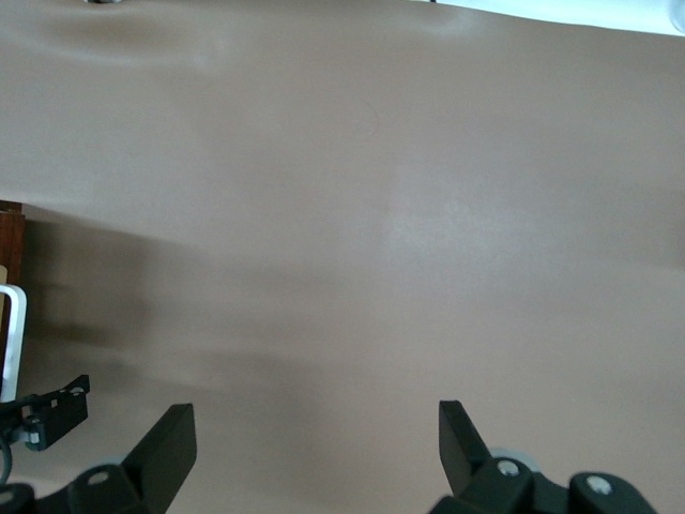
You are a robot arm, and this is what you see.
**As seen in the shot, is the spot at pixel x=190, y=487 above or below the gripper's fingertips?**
below

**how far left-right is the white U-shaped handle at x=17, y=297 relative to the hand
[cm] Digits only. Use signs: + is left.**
+27.9

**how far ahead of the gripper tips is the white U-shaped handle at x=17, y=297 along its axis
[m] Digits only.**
0.206

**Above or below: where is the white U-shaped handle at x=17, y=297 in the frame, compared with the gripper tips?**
above

